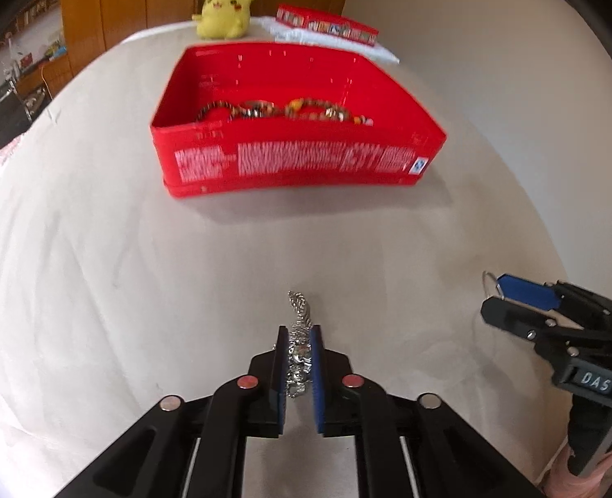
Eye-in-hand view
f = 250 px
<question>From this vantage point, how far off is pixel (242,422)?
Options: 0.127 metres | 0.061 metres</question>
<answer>0.061 metres</answer>
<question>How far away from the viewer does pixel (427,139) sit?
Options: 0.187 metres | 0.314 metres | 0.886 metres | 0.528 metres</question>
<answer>0.187 metres</answer>
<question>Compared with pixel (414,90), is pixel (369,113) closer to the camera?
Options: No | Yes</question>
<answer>Yes</answer>
